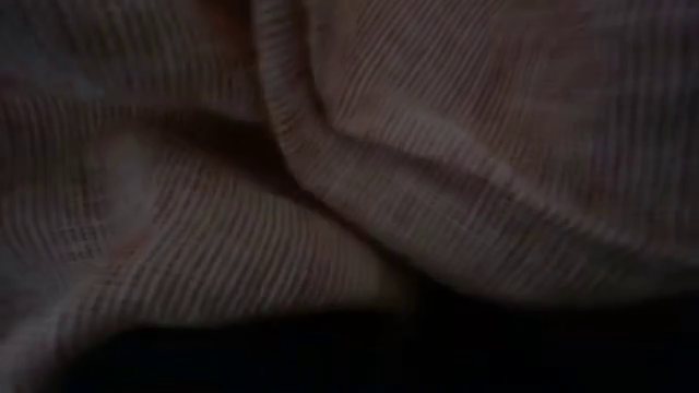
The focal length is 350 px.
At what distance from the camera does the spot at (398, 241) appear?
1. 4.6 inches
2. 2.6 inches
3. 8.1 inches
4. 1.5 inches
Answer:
2
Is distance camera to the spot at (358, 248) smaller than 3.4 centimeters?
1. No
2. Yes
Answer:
1
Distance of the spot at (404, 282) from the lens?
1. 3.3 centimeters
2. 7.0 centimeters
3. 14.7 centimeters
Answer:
2
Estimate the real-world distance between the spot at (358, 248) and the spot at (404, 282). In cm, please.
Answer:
1.2 centimeters
